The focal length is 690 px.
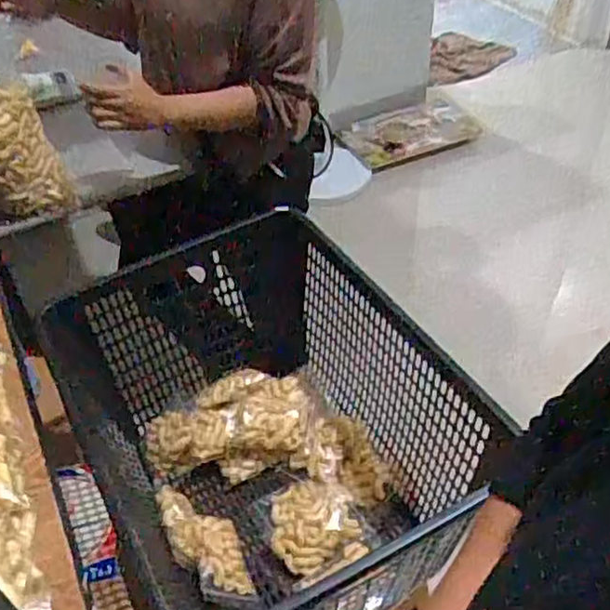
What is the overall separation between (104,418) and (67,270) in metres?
0.297

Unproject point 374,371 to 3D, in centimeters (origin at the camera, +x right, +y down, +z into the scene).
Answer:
(9.5, 9.2, 94.7)

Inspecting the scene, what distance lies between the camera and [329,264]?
93.6 centimetres

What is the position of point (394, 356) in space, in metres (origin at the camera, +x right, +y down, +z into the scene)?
(0.115, 0.067, 0.882)

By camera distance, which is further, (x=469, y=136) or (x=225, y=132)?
(x=469, y=136)

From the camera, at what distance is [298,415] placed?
100.3cm

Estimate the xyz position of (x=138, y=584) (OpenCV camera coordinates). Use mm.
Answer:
(-220, 369, 870)

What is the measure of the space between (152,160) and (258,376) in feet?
1.261

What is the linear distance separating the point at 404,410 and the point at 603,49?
2235 mm

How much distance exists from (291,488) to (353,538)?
0.120 meters

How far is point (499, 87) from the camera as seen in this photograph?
100.21 inches

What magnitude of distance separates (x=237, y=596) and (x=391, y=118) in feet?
5.700

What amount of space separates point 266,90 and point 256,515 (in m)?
0.615

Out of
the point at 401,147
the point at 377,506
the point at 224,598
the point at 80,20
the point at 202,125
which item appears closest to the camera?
the point at 224,598

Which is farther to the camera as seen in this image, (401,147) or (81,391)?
(401,147)

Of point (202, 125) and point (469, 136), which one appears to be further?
point (469, 136)

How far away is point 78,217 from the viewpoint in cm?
108.9

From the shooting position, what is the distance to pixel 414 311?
233.5 cm

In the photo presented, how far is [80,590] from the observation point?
56.0 centimetres

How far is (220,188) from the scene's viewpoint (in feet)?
3.877

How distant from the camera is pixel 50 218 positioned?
1073 mm

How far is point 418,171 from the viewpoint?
2.203 metres

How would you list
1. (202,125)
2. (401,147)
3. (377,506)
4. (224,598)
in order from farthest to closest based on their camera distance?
(401,147) → (202,125) → (377,506) → (224,598)
